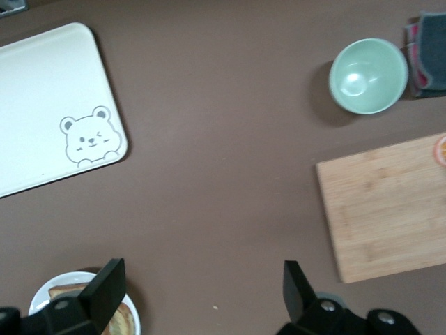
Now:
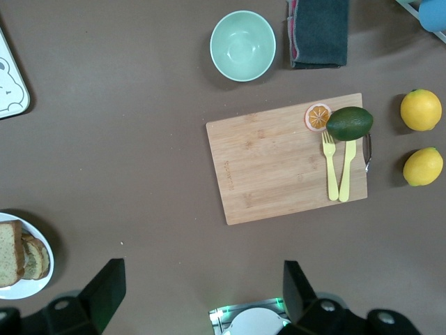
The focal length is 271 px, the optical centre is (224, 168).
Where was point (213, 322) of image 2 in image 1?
out of view
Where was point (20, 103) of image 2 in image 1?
[117, 151]
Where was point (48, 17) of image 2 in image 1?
[152, 64]
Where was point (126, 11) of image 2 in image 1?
[231, 52]
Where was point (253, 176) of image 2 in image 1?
[375, 222]
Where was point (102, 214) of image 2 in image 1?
[195, 272]
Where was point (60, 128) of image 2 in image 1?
[155, 175]
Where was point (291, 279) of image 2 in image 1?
on the gripper
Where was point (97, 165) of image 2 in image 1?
[193, 215]
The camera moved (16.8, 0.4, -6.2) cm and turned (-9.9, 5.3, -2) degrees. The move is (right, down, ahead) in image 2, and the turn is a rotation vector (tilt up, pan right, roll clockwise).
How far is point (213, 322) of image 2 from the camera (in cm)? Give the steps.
In image 1: out of view, so can't triangulate
Estimated depth: about 70.5 cm
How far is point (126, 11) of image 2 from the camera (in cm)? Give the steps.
In image 1: (231, 52)
Lens distortion: small
Without the rotation = (231, 52) rotated by (9.9, -5.3, 2) degrees = (211, -9)
Disparity in x = 211 - 126 = 85 px
Pixels from centre = 211 - 224 = -13 px
Depth = (focal length * move right - pixels from centre * move ahead) / disparity = (271 * 16.8 - (-13) * (-6.2)) / 85 = (4552.8 - 80.6) / 85 = 4472.2 / 85 = 52.6 cm
